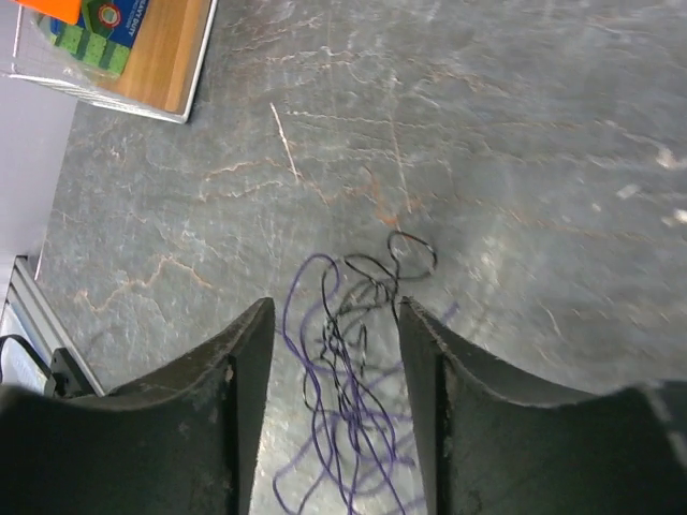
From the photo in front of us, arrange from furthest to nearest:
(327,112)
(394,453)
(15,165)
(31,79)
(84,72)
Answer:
(15,165) > (84,72) > (31,79) > (327,112) > (394,453)

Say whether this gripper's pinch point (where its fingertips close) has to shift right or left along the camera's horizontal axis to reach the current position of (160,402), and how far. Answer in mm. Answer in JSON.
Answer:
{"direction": "left", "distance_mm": 25}

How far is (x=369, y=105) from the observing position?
0.26 m

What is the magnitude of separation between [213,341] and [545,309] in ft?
0.51

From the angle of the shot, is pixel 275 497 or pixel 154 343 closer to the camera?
pixel 275 497

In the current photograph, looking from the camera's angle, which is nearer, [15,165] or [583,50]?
[583,50]

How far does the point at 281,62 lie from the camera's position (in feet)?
0.99

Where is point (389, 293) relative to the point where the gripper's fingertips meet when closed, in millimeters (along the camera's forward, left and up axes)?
(93, -30, -2)

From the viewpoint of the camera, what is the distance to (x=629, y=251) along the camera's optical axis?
175mm

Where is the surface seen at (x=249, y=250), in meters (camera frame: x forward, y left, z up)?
(0.313, 0.069, 0.006)

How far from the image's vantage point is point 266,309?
134mm

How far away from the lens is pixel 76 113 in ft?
1.67

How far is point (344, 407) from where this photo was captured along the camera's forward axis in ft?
0.84

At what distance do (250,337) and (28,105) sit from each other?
619 millimetres

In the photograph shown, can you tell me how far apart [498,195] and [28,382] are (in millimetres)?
626

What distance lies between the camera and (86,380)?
18.04 inches

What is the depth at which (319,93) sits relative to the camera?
0.28 metres

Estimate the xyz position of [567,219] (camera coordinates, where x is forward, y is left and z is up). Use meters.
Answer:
(0.189, -0.102, 0.018)

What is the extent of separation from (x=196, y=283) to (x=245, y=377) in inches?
10.60

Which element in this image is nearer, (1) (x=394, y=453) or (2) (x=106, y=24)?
(1) (x=394, y=453)

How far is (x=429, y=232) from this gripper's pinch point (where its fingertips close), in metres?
0.10

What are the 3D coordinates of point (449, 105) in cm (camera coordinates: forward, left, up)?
(22.5, -5.8, 8.2)

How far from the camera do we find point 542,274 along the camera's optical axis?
194 mm

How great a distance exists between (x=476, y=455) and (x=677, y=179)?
16.3cm

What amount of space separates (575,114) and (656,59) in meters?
0.03

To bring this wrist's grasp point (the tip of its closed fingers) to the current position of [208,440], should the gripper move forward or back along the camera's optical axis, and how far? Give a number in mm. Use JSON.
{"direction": "back", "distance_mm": 77}

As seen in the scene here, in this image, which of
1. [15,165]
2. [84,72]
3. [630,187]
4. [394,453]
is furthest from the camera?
[15,165]
